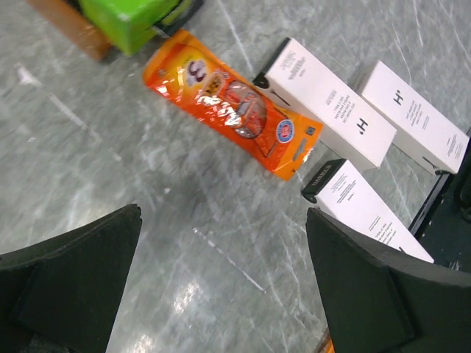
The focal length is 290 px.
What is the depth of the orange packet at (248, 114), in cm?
29.5
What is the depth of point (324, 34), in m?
0.361
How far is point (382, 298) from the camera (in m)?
0.073
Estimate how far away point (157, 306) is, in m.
0.271
